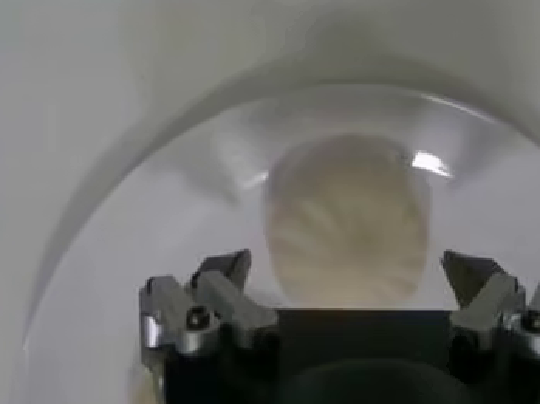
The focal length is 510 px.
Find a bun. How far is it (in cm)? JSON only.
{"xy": [345, 219], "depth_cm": 25.6}
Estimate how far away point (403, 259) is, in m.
0.260
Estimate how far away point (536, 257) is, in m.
0.266
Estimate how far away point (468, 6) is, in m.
0.273
